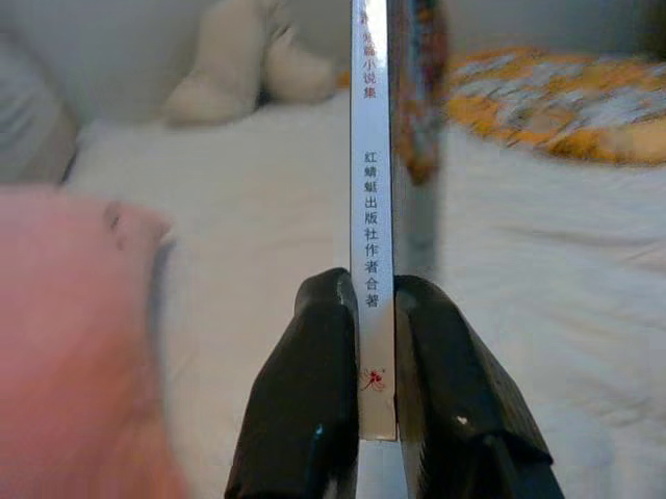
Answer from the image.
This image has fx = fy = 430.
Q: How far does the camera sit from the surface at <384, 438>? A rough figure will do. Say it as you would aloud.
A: eighty-six millimetres
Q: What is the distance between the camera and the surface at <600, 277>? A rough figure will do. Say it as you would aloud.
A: four hundred fifty-four millimetres
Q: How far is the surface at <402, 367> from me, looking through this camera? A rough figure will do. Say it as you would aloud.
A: eighty millimetres
